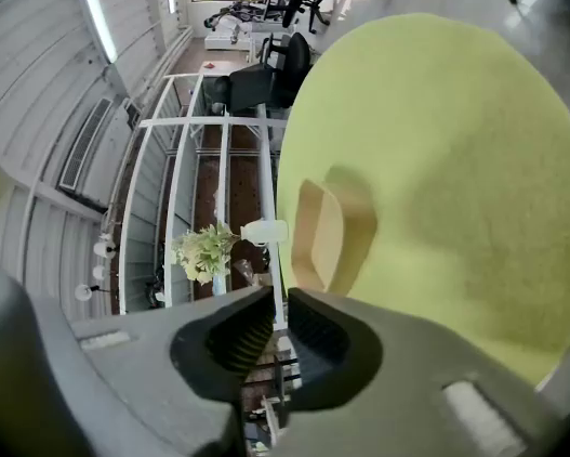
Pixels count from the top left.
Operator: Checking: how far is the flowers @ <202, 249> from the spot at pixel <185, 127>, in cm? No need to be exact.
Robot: It comes to 171 centimetres.
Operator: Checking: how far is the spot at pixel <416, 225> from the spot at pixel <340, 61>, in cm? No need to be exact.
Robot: It comes to 22 centimetres.
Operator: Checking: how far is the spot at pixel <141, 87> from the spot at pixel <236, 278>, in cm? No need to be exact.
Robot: It comes to 344 centimetres.
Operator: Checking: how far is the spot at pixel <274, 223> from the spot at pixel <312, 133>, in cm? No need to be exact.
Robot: It comes to 27 centimetres.
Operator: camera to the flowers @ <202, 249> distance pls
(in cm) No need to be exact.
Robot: Somewhere near 41 centimetres.
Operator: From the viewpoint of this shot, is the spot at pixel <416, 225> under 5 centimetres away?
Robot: no
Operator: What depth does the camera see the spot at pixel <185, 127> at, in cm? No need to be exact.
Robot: 138 centimetres from the camera.
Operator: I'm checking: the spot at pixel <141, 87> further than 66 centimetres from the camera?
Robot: yes
